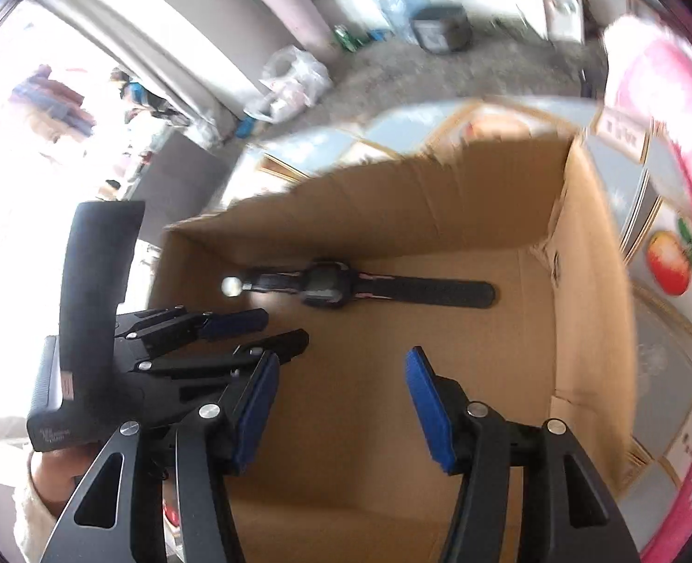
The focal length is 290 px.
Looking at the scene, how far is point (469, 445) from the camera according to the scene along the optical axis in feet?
0.23

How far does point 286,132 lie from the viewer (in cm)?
130.4

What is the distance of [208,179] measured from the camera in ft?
4.51

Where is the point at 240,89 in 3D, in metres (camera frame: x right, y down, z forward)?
(-0.600, -1.110, 1.308)

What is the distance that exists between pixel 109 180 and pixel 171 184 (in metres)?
0.55

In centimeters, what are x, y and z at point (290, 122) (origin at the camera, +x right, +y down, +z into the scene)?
(-28.5, -83.4, 132.2)

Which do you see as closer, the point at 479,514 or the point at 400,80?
the point at 479,514

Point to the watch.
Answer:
(327,286)

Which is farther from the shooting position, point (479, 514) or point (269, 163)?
point (269, 163)

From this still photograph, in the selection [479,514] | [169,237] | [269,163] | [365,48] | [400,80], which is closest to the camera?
[479,514]

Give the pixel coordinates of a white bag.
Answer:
(292, 79)

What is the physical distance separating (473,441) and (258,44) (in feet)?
6.14

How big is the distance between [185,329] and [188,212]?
147.3cm

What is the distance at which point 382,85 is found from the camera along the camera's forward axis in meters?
1.14

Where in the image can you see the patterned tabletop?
(654, 351)

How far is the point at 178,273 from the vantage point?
25.0cm

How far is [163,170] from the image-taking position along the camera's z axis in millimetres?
1148

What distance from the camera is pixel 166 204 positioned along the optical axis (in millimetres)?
1249

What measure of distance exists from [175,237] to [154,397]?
189mm

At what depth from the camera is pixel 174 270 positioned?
246 millimetres
